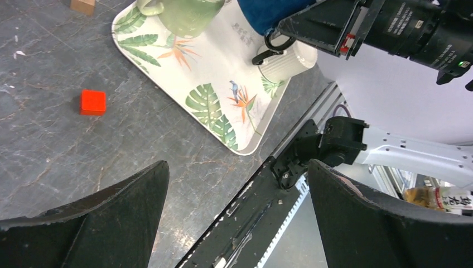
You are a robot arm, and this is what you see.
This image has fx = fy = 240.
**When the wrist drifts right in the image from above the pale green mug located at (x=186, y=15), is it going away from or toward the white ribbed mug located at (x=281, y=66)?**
toward

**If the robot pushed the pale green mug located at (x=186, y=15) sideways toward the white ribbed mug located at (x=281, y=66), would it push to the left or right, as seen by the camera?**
right

